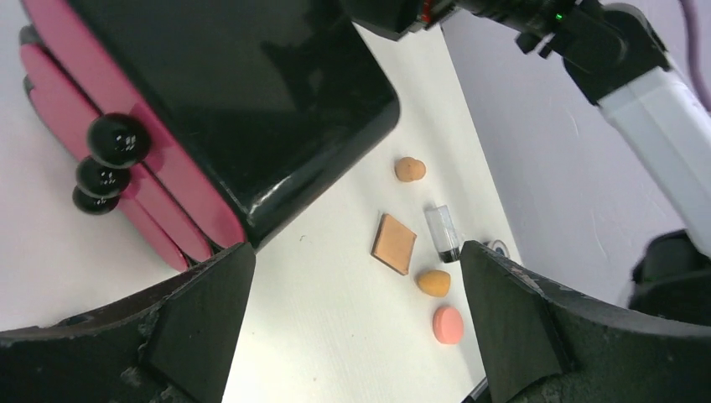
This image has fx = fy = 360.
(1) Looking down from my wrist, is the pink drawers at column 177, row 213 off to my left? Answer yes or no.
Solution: yes
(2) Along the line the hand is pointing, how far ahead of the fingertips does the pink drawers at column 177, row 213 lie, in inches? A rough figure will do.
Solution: approximately 3 inches
